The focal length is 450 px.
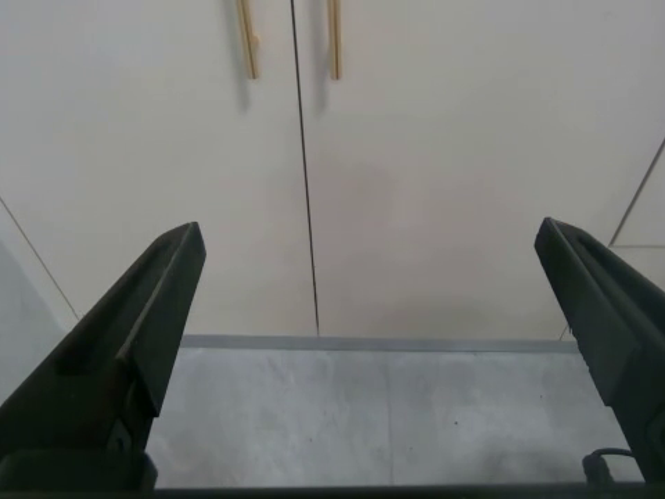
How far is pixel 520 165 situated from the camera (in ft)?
1.702

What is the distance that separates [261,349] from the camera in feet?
2.831

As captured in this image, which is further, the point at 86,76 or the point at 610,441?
the point at 610,441

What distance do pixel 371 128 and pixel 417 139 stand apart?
0.053 metres

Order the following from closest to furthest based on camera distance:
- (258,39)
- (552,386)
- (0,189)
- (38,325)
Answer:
1. (258,39)
2. (0,189)
3. (38,325)
4. (552,386)

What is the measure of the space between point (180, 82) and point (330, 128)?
162 mm

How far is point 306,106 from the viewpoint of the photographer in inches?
18.84

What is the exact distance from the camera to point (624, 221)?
1.866 feet

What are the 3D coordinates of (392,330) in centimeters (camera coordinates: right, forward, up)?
(9.8, 73.5, -13.2)

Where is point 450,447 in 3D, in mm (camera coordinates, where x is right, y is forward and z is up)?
(192, 721, -321)

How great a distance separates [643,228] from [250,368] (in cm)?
66.2

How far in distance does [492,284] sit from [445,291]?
6.9 cm

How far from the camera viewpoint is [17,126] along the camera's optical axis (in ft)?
1.672

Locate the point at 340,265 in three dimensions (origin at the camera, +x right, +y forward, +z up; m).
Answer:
(0.011, 0.638, -0.022)

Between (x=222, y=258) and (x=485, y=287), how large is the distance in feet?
1.263

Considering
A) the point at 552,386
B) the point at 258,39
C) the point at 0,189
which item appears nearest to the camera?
the point at 258,39

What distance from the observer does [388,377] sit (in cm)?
81.1

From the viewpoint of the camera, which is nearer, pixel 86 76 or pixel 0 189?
pixel 86 76

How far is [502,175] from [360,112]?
0.186 m

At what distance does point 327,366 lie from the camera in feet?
2.721

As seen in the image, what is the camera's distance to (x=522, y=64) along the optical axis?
0.441 metres

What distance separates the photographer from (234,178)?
0.544 m
